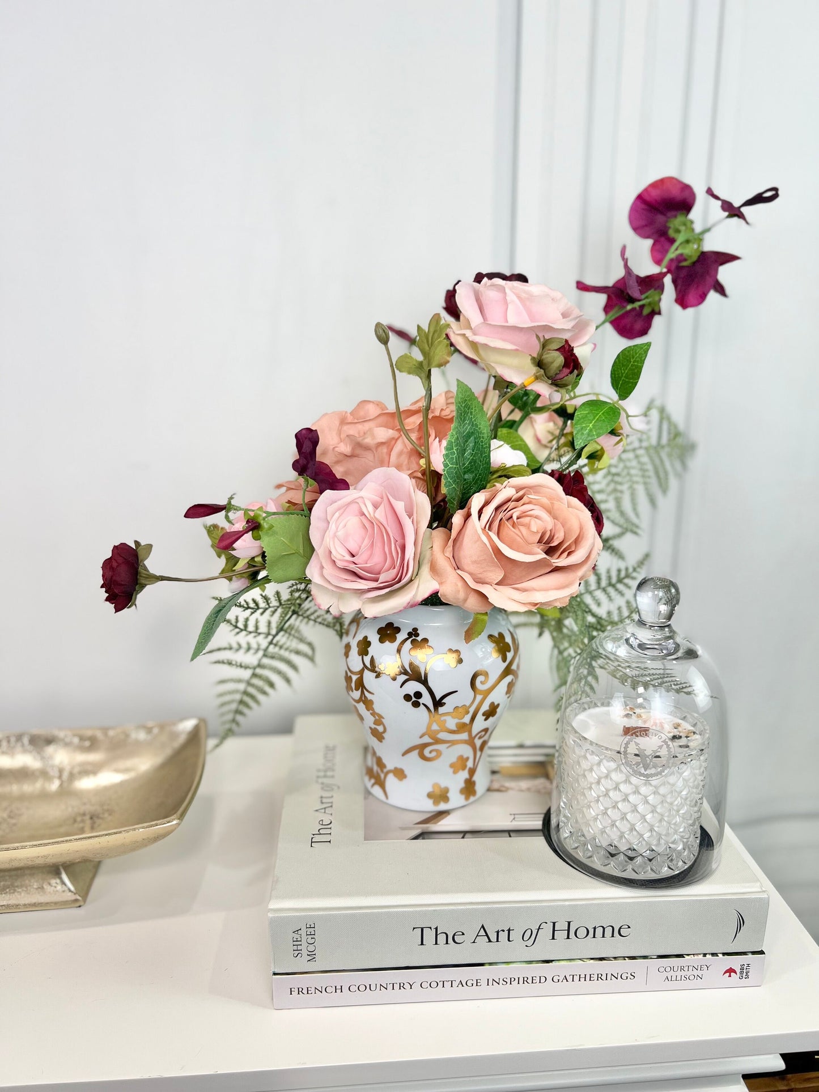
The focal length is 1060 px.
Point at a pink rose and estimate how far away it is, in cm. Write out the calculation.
Location: (517, 548)
Edge pixels: (431, 572), (593, 524)
Size in pixels = sqrt((593 - 431)^2 + (572 - 524)^2) = 169 px
Real size: about 8.7 cm
Depth = focal length * real size / size in pixels = 1060 * 8.7 / 169 = 54.6 cm
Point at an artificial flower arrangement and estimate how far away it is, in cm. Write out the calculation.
Location: (463, 488)
Edge pixels: (223, 696), (774, 199)
Size in pixels = sqrt((774 - 223)^2 + (696 - 199)^2) = 742 px
Real size: about 41.2 cm
Depth = focal length * real size / size in pixels = 1060 * 41.2 / 742 = 58.9 cm
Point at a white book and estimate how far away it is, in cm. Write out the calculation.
Location: (465, 877)
Edge pixels: (278, 851), (762, 925)
Size in pixels = sqrt((762 - 278)^2 + (925 - 851)^2) = 490 px
Real size: about 26.5 cm
Depth = focal length * real size / size in pixels = 1060 * 26.5 / 490 = 57.3 cm
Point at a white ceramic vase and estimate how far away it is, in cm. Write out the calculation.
Location: (429, 702)
Edge pixels: (423, 809), (433, 608)
Size in pixels = sqrt((433 - 423)^2 + (809 - 608)^2) = 201 px
Real size: about 11.9 cm
Depth = focal length * real size / size in pixels = 1060 * 11.9 / 201 = 62.8 cm
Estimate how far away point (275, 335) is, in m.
0.768
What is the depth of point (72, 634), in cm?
80.8
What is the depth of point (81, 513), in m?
0.787
